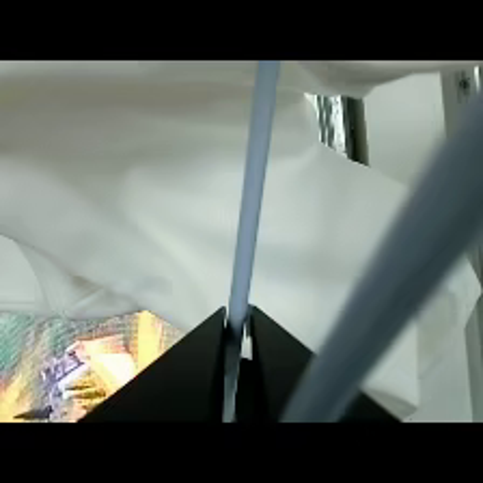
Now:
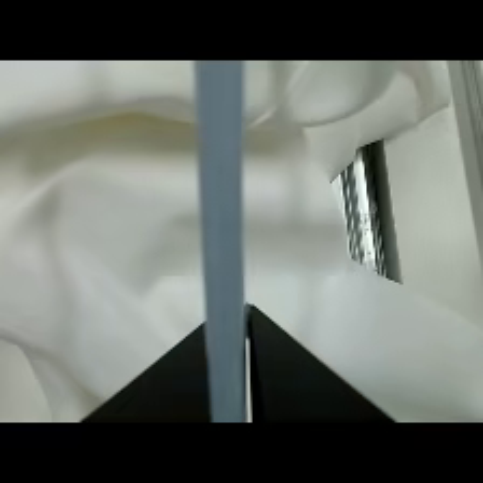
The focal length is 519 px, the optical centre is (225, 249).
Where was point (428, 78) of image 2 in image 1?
out of view
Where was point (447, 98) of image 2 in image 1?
out of view
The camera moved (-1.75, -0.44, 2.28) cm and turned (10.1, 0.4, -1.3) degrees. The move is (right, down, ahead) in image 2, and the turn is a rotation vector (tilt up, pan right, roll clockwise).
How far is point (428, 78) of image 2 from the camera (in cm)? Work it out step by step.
Match in image 1: out of view, so can't triangulate
Depth by eye ≈ 35.8 cm
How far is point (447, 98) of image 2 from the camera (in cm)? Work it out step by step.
Match in image 1: out of view, so can't triangulate
Depth by eye ≈ 36.4 cm
